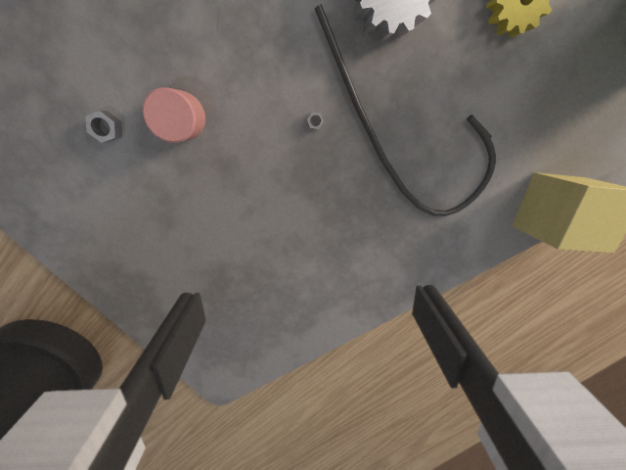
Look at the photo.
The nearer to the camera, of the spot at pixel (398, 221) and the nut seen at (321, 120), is the nut seen at (321, 120).
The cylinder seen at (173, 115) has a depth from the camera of 16 centimeters.
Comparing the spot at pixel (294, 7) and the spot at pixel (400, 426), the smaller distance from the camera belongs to the spot at pixel (294, 7).
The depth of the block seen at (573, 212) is 18 centimeters.
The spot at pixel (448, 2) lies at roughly 17 centimeters from the camera.
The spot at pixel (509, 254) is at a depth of 24 centimeters.
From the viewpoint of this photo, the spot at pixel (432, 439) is 34 centimeters away.
